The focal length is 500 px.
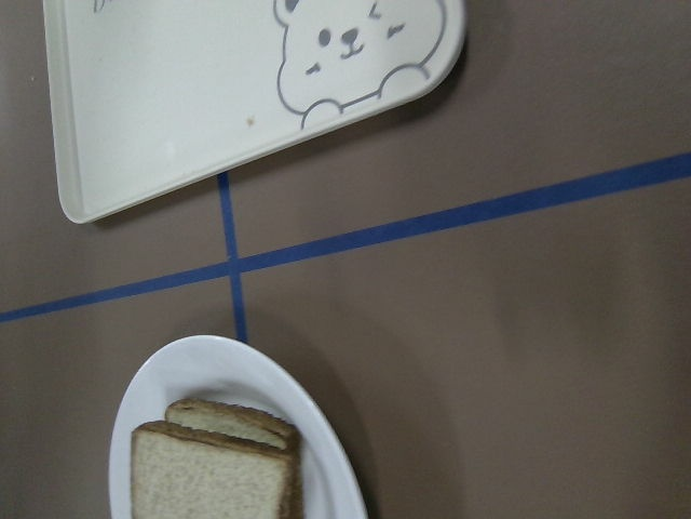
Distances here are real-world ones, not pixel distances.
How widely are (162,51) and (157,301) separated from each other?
0.196 m

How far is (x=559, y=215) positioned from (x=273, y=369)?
17.2cm

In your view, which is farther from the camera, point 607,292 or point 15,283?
point 15,283

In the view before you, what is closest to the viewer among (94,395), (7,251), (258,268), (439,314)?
(439,314)

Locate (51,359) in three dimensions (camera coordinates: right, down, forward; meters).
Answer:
(-0.287, 0.099, 0.484)

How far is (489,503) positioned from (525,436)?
0.135 ft

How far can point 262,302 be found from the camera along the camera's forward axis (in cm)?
33.6

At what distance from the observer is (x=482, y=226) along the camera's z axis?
0.256 metres

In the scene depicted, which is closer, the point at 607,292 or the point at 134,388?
the point at 607,292

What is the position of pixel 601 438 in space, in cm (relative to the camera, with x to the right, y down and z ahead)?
(11.6, 8.2, 22.6)

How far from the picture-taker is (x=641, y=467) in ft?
0.713

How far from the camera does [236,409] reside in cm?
32.4

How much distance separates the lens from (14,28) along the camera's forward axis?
0.526 meters

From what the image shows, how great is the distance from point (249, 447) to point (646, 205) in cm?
24.4

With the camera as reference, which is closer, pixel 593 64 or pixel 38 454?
pixel 593 64

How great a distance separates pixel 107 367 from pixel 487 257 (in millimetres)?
346

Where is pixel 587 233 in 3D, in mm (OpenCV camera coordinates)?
(111, -11, 229)

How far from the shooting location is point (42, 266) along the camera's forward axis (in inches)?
19.42

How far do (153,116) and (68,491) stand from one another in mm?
357

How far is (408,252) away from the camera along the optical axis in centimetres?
27.8

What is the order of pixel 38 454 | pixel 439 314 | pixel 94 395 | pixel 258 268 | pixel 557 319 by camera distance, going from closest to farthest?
pixel 557 319
pixel 439 314
pixel 258 268
pixel 94 395
pixel 38 454

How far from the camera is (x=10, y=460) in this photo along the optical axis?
0.530 metres

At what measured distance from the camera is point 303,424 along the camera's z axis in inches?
11.26
